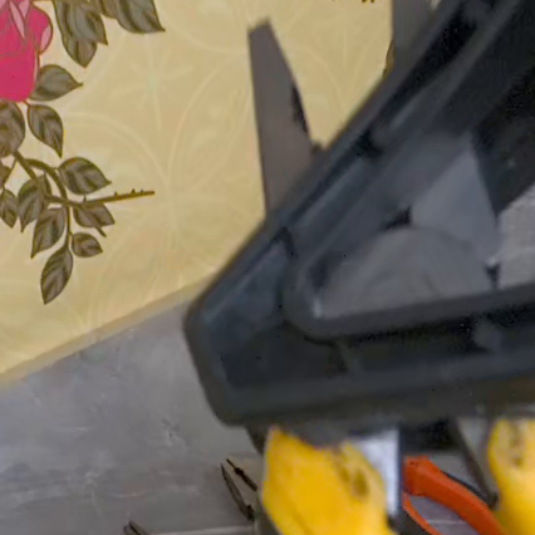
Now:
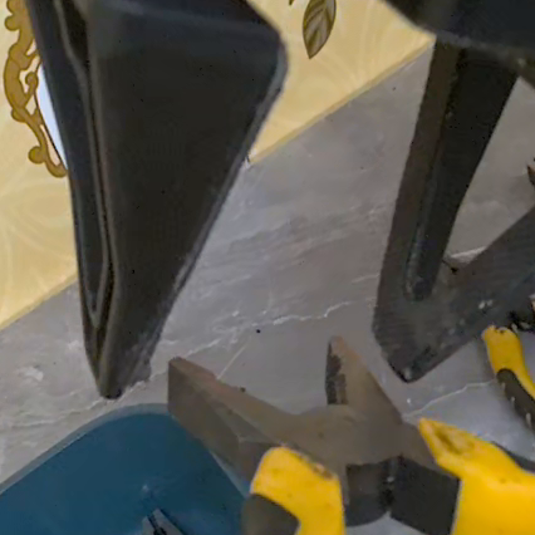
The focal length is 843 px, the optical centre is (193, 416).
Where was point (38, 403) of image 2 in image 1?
out of view
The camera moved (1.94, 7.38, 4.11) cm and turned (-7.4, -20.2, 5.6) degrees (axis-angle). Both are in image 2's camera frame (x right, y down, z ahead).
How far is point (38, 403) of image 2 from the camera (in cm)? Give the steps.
Match in image 1: out of view, so can't triangulate
Estimated depth ≈ 51.8 cm
